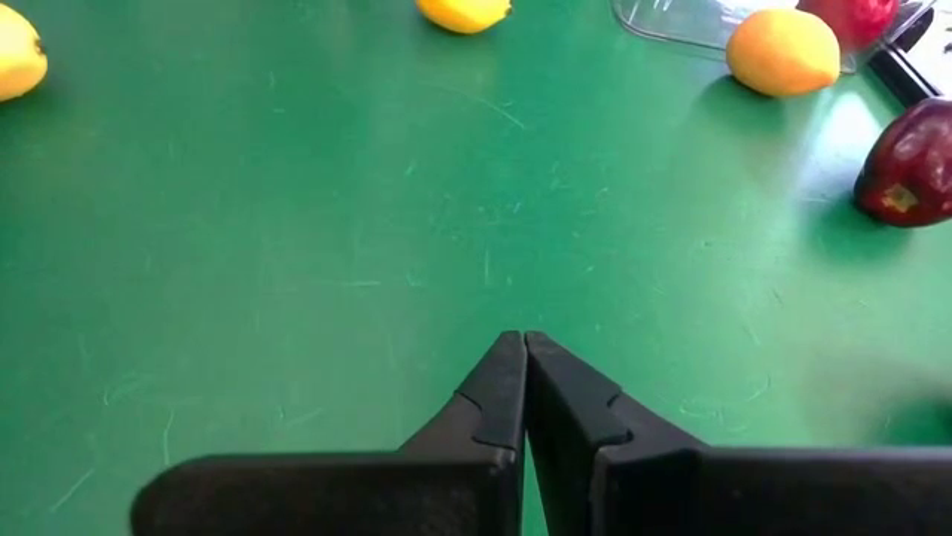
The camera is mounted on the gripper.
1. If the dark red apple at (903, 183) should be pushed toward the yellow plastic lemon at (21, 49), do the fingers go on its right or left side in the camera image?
Right.
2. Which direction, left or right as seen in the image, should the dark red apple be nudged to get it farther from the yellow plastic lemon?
Right.
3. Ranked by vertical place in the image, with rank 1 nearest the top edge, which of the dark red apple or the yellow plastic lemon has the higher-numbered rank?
The dark red apple.
